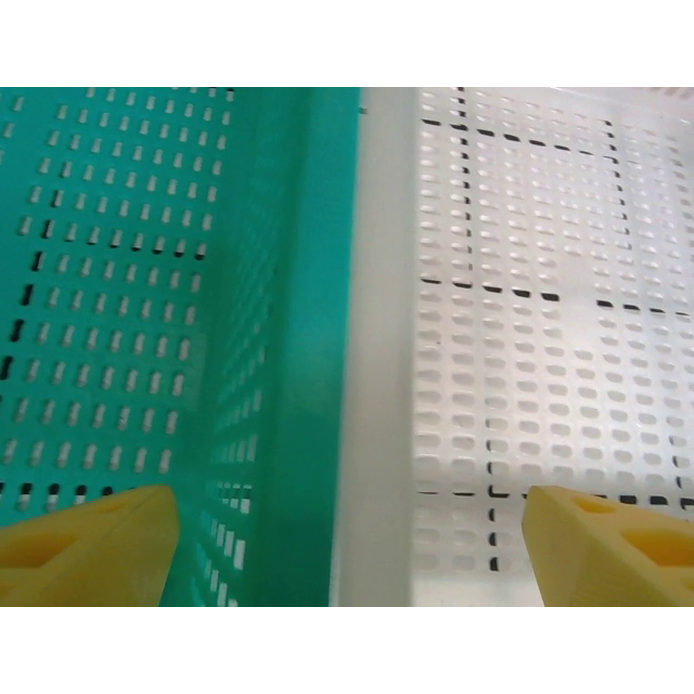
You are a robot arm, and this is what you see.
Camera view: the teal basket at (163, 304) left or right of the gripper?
Left

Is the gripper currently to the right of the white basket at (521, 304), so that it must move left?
No

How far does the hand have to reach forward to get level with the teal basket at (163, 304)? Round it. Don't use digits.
Ten centimetres

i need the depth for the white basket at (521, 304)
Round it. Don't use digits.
Twenty-one centimetres

